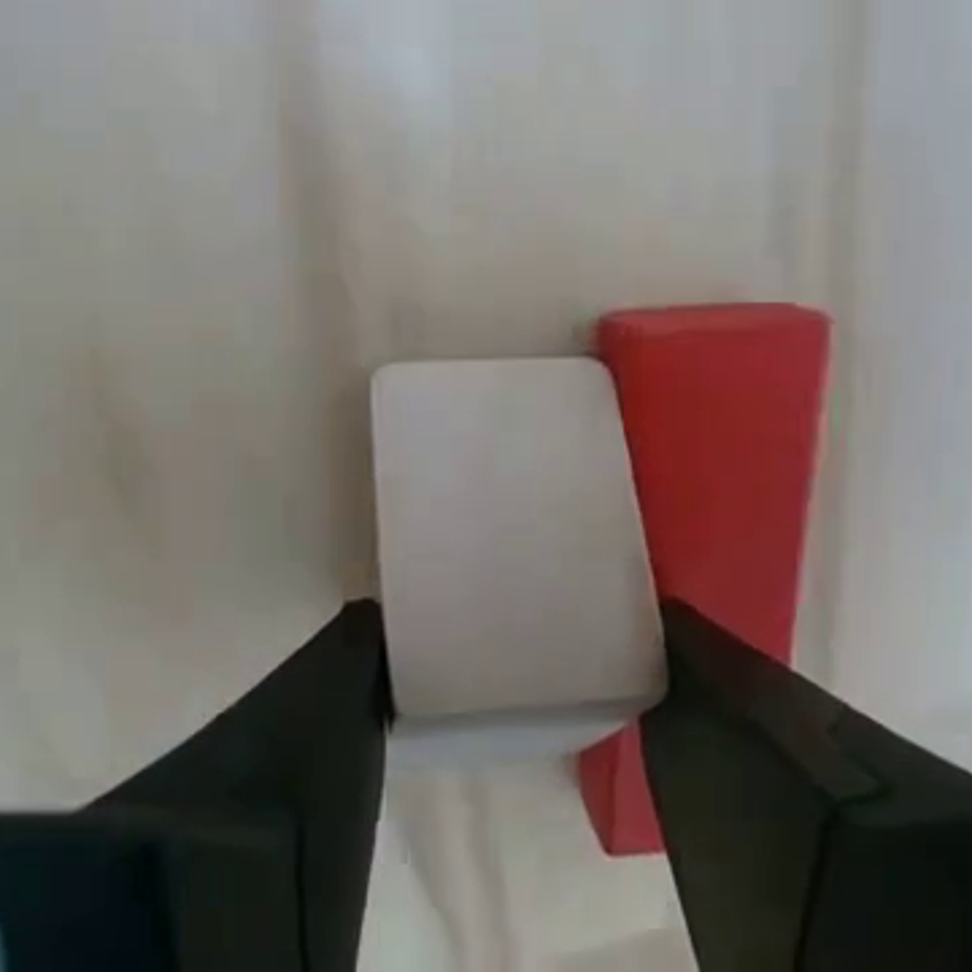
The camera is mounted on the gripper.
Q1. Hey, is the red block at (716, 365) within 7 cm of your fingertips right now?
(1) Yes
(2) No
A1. 1

